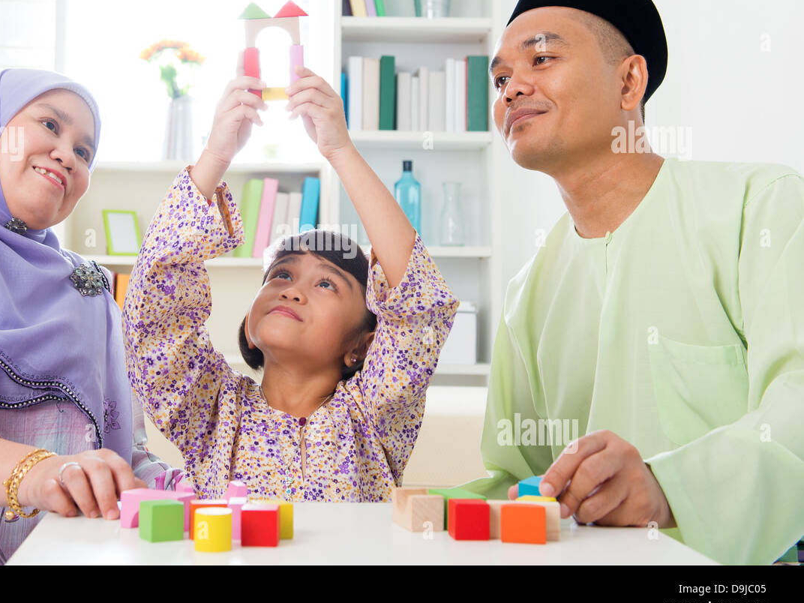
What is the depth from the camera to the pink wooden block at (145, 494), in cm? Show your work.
Opposite edges: (120, 496), (194, 496)
Actual span across the line of sight ≈ 6.7 cm
Apparent span = 194 - 120 = 74 px
Focal length ≈ 810 px
Distance = focal length · actual span / apparent span = 810 · 6.7 / 74 = 73.3 cm
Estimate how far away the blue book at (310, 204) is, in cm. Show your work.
Opposite edges: (312, 176), (306, 231)
Actual span across the line of sight ≈ 22.4 cm
Apparent span = √((312 - 306)² + (231 - 176)²) = 55 px
Distance = focal length · actual span / apparent span = 810 · 22.4 / 55 = 329.9 cm
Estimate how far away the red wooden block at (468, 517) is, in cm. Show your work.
Opposite edges: (447, 519), (490, 519)
Actual span across the line of sight ≈ 3.7 cm
Apparent span = 490 - 447 = 43 px
Distance = focal length · actual span / apparent span = 810 · 3.7 / 43 = 69.7 cm
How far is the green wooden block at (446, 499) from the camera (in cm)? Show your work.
Opposite edges: (443, 515), (484, 498)
Actual span across the line of sight ≈ 4.4 cm
Apparent span = √((484 - 443)² + (515 - 498)²) = 44 px
Distance = focal length · actual span / apparent span = 810 · 4.4 / 44 = 81.0 cm
